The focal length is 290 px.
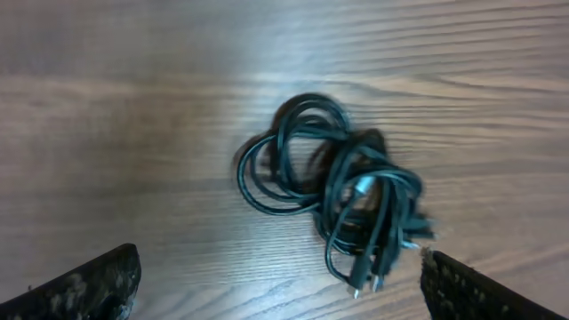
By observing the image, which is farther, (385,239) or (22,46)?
(385,239)

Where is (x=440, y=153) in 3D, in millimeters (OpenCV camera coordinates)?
(129, -6, 239)

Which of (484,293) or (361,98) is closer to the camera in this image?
(484,293)

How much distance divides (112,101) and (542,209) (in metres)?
0.378

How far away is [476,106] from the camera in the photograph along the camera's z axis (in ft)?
0.771

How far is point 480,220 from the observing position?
26.2cm

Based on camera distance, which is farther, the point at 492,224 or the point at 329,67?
the point at 492,224

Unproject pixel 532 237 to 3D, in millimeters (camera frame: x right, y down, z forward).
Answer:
(240, 75, 279)

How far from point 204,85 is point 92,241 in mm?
136

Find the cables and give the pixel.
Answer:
(356, 190)

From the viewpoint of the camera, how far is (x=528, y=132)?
250 millimetres

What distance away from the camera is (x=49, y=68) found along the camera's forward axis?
17.6cm

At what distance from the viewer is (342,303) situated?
0.255 metres

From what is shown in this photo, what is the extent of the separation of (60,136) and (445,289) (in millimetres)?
223

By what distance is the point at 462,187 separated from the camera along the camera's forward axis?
25.1cm

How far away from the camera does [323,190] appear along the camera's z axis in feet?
0.695

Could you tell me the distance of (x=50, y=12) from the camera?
169 mm

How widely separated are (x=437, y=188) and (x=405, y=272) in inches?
3.23
